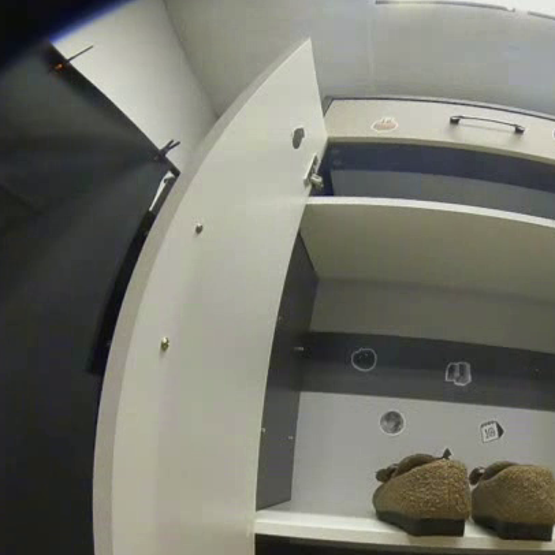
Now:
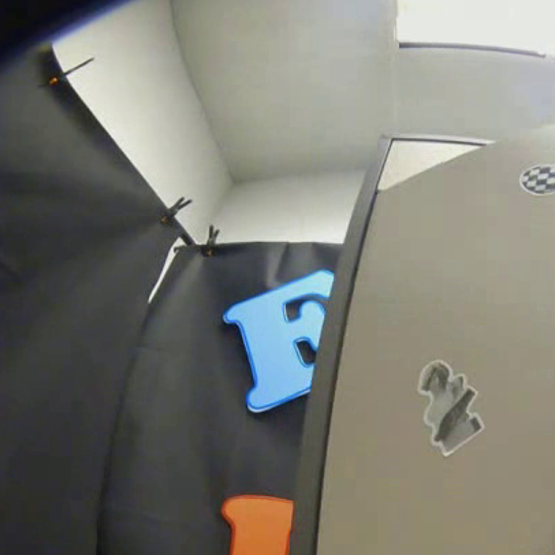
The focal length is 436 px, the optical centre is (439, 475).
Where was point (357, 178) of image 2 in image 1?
[331, 106]
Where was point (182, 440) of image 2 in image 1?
hidden
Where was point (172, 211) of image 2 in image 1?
[163, 151]
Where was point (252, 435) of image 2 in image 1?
hidden
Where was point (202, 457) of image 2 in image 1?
hidden
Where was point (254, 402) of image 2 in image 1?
hidden
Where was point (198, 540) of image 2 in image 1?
hidden
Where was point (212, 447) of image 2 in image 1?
hidden
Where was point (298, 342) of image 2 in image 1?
hidden
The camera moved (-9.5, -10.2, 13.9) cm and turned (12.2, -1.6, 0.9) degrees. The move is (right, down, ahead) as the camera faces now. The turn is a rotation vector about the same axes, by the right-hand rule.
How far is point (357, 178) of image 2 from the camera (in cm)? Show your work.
Same point in image 1: (331, 106)
Lens distortion: too large to triangulate
Depth by eye ≈ 132.4 cm
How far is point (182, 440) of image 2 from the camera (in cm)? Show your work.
Same point in image 1: hidden, so can't triangulate
Depth by eye ≈ 68.3 cm
